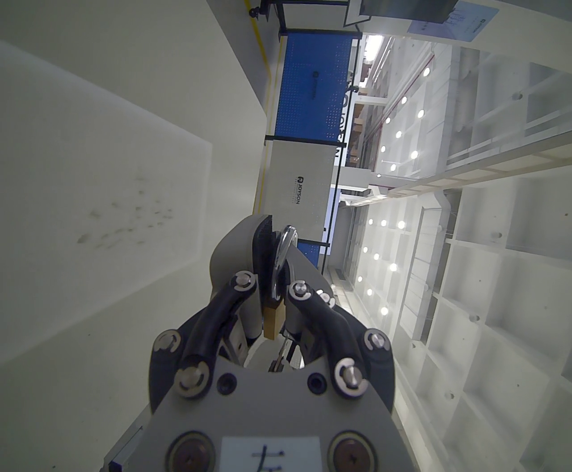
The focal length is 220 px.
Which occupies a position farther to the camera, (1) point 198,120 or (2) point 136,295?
(1) point 198,120

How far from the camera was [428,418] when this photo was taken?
13.449 ft

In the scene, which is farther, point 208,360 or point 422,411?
point 422,411

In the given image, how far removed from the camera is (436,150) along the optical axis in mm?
4522

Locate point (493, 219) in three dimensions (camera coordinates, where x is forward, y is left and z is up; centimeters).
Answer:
(360.5, -386.3, 30.0)

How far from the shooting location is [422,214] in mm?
5249

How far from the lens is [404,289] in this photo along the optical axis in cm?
553.4

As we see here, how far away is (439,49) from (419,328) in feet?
21.130

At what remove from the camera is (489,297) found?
3421mm

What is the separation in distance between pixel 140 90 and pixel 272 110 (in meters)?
3.030

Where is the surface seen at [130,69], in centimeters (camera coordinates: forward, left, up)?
(17.6, 13.1, 14.7)

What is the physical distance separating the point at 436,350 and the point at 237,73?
6.155m

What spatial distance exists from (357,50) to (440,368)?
588.1 centimetres

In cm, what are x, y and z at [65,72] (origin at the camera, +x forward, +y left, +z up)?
(12.8, 14.4, 11.1)

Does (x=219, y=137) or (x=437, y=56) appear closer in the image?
(x=219, y=137)

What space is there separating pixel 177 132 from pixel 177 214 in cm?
10.5

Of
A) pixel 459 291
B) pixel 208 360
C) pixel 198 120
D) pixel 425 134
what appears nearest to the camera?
pixel 208 360

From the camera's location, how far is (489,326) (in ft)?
11.076

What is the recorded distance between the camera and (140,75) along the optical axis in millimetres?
188

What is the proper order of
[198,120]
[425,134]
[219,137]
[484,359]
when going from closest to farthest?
1. [198,120]
2. [219,137]
3. [484,359]
4. [425,134]

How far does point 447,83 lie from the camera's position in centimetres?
418.2

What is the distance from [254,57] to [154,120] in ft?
8.088

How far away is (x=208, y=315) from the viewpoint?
7.7cm
